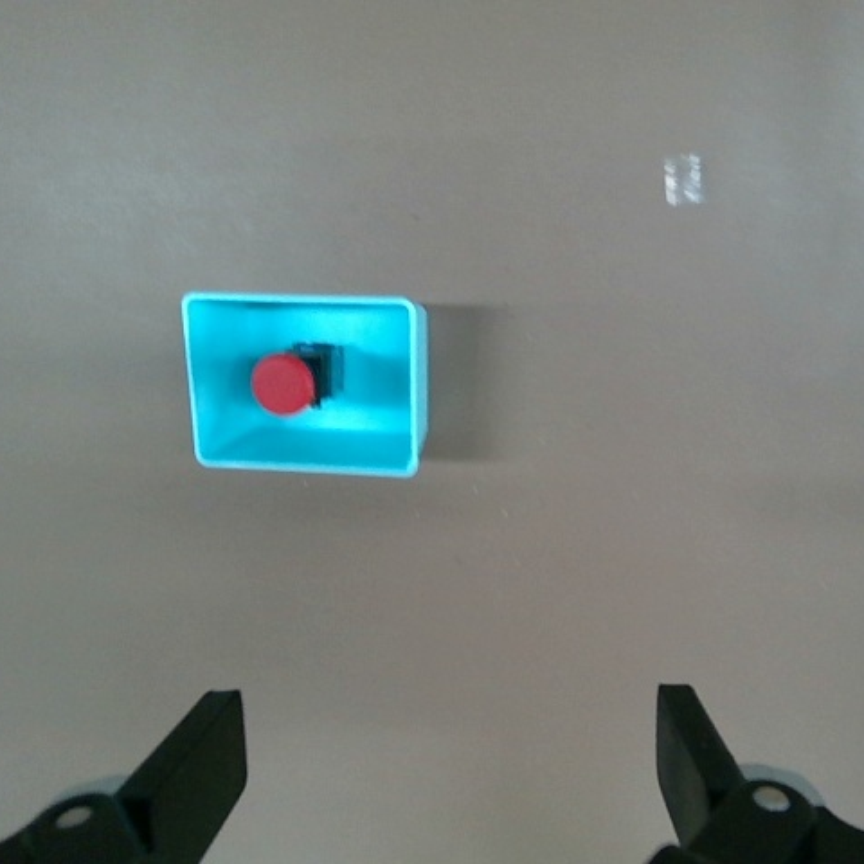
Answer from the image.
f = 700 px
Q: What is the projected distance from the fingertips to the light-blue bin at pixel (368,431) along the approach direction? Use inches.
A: Looks like 13.4 inches.
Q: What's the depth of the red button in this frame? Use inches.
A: The camera is 16.4 inches from the red button.
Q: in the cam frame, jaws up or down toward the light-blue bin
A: Up, in its own frame.
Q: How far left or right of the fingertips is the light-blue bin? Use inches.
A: 3.3 inches to the left, roughly.
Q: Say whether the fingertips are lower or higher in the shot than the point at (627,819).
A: The fingertips are higher in the shot.
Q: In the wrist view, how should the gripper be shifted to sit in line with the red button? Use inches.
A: Move the gripper 4.7 inches to the left and 2.9 inches up.
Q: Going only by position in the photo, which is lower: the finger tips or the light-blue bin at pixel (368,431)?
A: In the photo, the finger tips appear lower than the light-blue bin at pixel (368,431).
